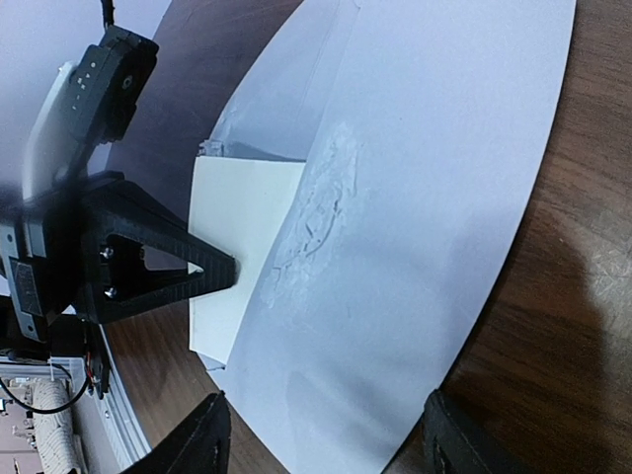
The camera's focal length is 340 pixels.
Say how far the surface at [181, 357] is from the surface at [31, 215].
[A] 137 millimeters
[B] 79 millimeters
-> A
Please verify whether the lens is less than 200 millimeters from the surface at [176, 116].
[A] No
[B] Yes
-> A
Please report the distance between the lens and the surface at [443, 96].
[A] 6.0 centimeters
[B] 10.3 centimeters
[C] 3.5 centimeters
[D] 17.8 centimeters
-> B
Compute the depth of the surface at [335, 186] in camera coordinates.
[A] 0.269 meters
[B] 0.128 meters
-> B
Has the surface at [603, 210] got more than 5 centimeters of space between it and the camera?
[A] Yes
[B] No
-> A
